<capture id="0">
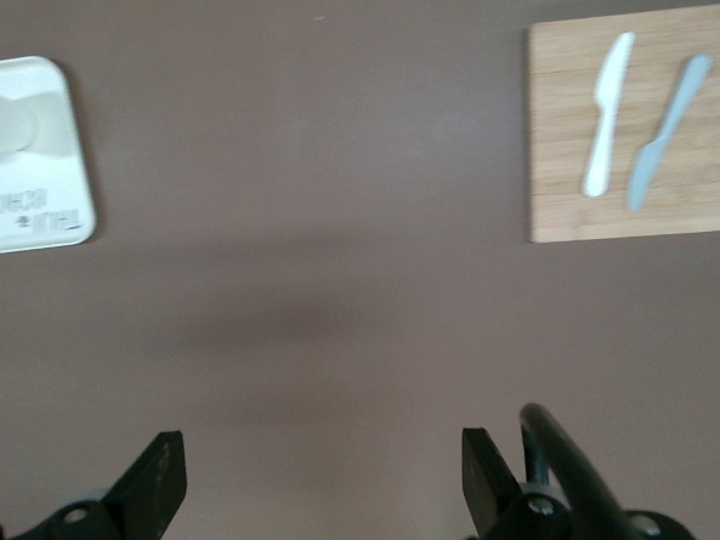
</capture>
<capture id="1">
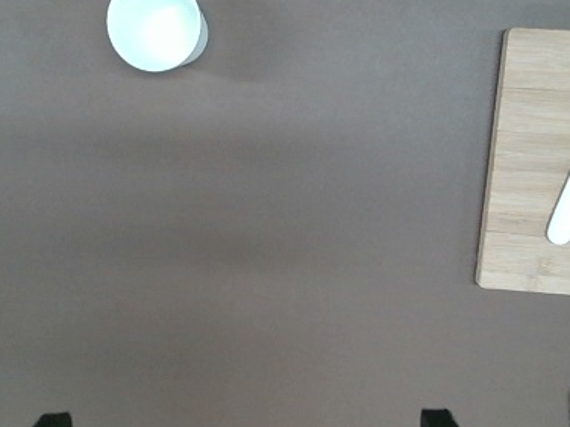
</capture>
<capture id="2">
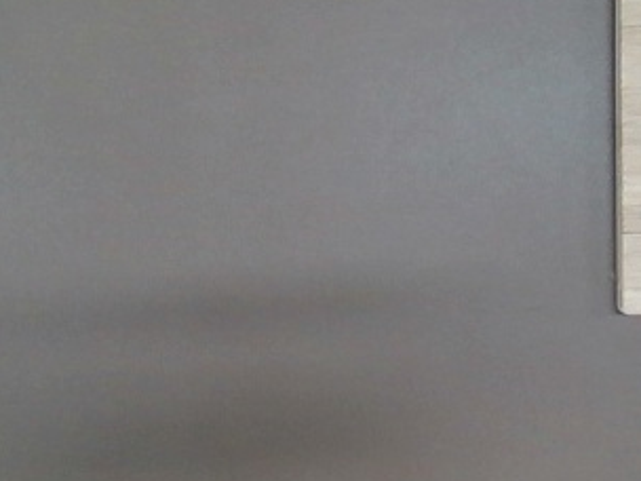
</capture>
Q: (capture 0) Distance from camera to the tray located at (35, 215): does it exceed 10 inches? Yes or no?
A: yes
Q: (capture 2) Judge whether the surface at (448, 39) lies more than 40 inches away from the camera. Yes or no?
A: no
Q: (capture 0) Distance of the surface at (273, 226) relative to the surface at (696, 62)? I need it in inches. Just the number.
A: 19.6
